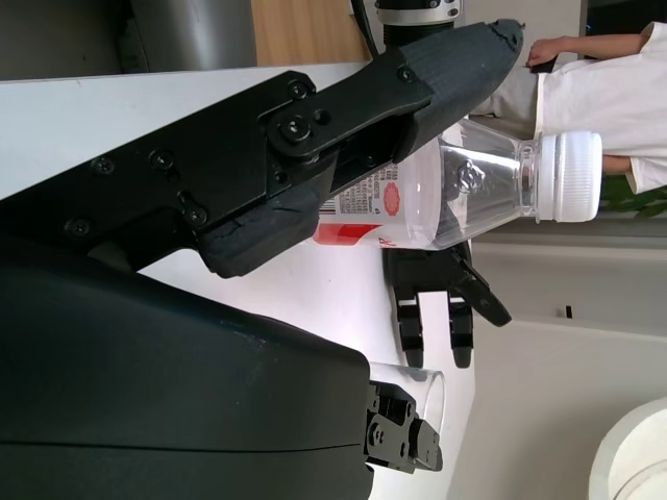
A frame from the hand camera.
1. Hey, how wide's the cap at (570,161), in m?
The width of the cap at (570,161) is 0.019 m.
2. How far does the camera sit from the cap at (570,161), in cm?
The depth of the cap at (570,161) is 13.2 cm.
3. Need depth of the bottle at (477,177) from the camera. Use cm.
The bottle at (477,177) is at a depth of 14.2 cm.
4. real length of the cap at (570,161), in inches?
From one end to the other, the cap at (570,161) is roughly 1.2 in.
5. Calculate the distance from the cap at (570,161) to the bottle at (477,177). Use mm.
The segment joining the cap at (570,161) and the bottle at (477,177) has a length of 29 mm.
